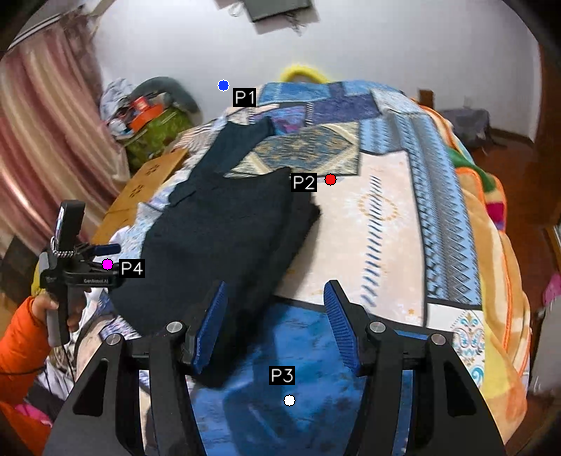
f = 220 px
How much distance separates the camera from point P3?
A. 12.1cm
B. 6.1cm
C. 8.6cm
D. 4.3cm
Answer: A
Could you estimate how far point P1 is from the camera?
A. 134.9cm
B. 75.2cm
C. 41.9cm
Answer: A
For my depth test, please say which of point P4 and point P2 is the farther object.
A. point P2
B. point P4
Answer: A
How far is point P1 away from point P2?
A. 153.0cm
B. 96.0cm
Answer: A
